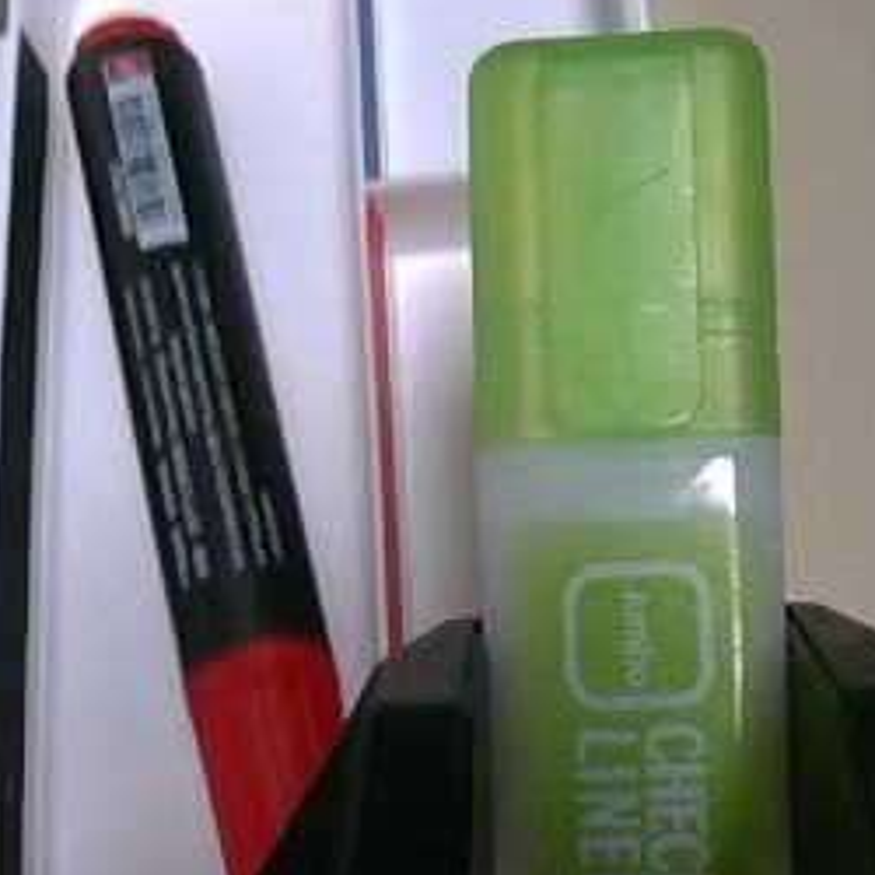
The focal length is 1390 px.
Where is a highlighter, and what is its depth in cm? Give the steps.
Position in the image: (621, 523)
Edge pixels: (487, 626), (781, 618)
Apparent size = sqrt((781 - 487)^2 + (626 - 618)^2) = 294 px
Physical size ≈ 2.3 cm
Distance = focal length * physical size / apparent size = 1390 * 2.3 / 294 = 10.9 cm
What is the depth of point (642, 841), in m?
0.105
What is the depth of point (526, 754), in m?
0.107
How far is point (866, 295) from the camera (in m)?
0.181
